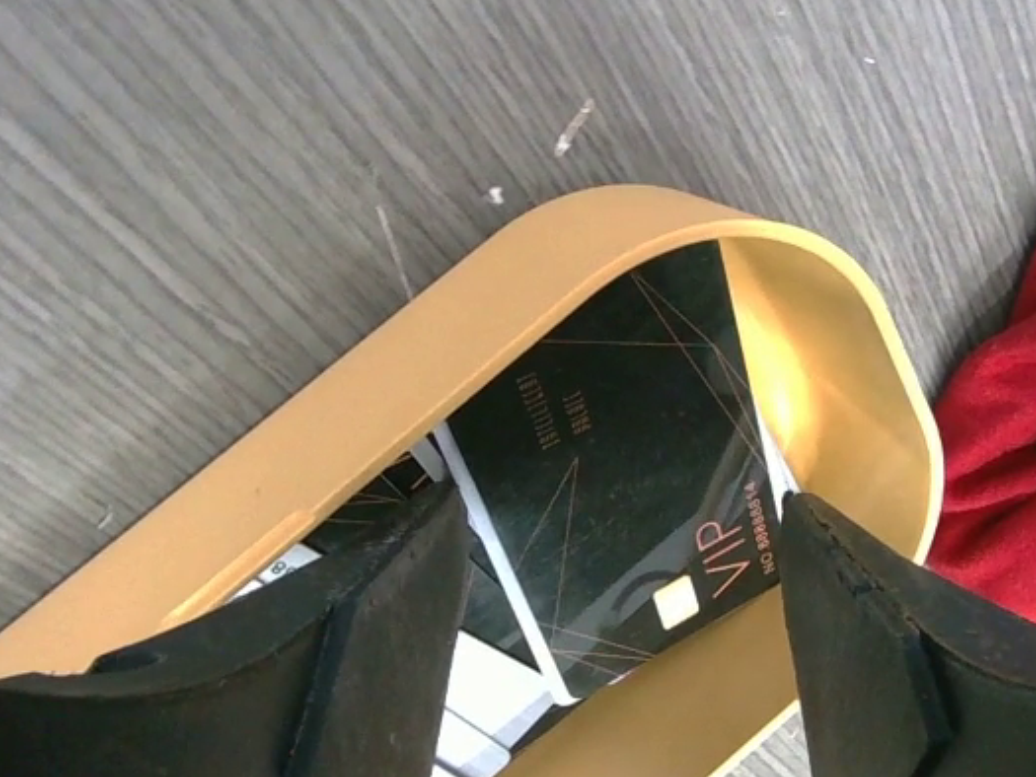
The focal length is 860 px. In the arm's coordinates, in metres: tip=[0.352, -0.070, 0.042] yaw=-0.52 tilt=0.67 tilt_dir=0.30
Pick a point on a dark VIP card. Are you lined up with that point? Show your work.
Dark VIP card: pixel (602, 446)
Going straight down, the gripper lands at: (602, 492)
Error right in the picture ~ 0.000 m
Error up in the picture ~ 0.009 m
Picture right, in the arm's axes = (cos(yaw), sin(yaw)) = (cos(-0.52), sin(-0.52)) = (0.868, -0.497)
Picture up, in the arm's axes = (-sin(yaw), cos(yaw)) = (0.497, 0.868)
Move = error right * picture right + error up * picture up = 0.000 * (0.868, -0.497) + 0.009 * (0.497, 0.868) = (0.004, 0.008) m
Target = tip + move = (0.352, -0.070) + (0.004, 0.008) = (0.356, -0.062) m
Distance to move = sqrt(0.004**2 + 0.008**2) = 0.009 m
Lined up (within 0.02 m)? 0.009 < 0.02, so yes
